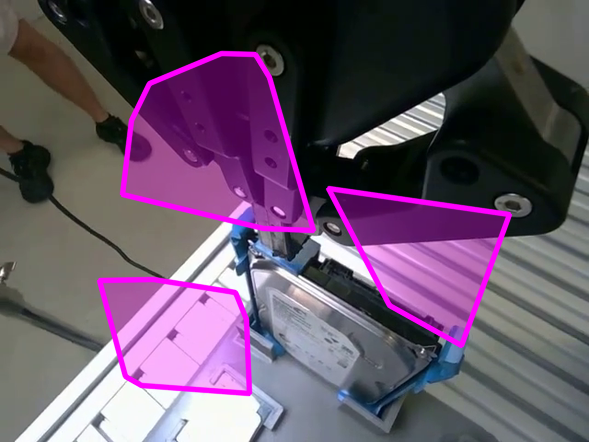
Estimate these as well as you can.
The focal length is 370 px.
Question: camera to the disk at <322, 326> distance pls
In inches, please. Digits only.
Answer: 7.6

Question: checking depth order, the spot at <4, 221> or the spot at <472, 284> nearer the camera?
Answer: spot at <472, 284>

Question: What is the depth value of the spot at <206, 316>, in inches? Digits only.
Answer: 12.6

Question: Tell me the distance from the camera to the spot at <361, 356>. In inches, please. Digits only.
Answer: 7.5

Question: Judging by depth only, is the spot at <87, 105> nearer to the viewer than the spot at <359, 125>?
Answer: no

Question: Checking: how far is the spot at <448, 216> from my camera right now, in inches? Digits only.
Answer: 3.3

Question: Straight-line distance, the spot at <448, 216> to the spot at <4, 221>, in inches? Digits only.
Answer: 74.0

